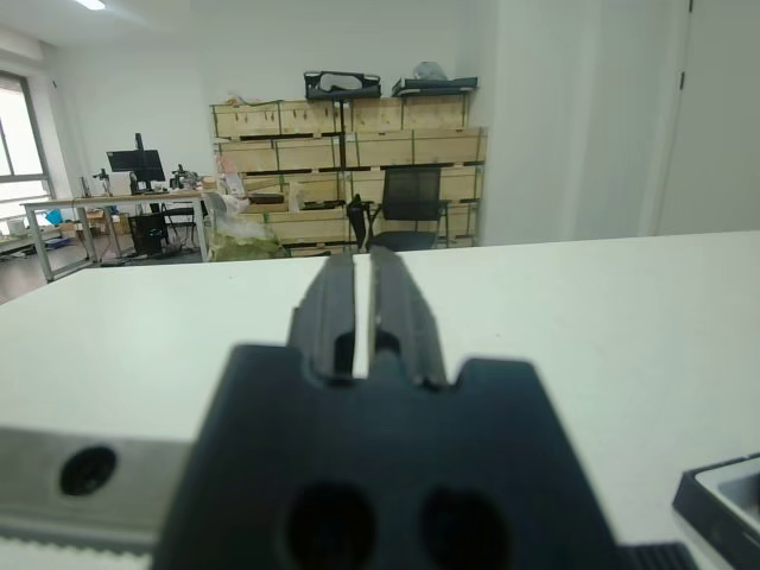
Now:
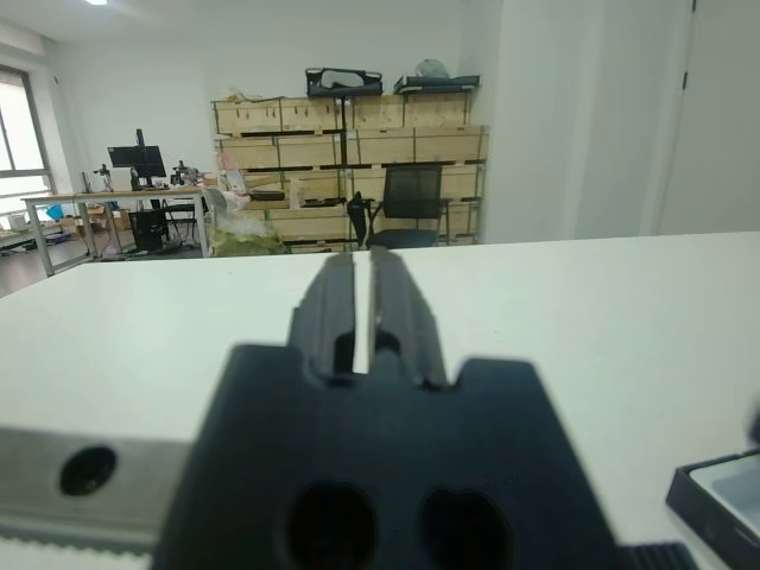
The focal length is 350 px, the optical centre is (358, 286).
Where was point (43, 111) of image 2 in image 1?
[42, 115]
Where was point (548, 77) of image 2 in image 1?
[545, 79]
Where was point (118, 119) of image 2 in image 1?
[117, 123]
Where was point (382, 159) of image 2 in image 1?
[381, 162]
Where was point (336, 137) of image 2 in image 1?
[335, 139]
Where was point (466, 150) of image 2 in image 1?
[464, 151]
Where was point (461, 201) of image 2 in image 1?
[460, 202]
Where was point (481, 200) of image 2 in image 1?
[480, 201]
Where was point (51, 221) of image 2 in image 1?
[50, 226]
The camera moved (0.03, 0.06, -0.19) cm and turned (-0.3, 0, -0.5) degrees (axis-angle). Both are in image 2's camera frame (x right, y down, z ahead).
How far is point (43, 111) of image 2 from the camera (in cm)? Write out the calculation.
In image 1: (42, 115)
Lens distortion: too large to triangulate
Depth by eye ≈ 454.2 cm
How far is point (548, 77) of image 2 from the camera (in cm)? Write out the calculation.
In image 1: (545, 79)
Lens distortion: small
Without the rotation = (545, 79) rotated by (0.3, 0, 0.5) degrees = (547, 78)
Parallax in x = 547 - 548 = -1 px, too small to triangulate
Depth by eye ≈ 221.1 cm
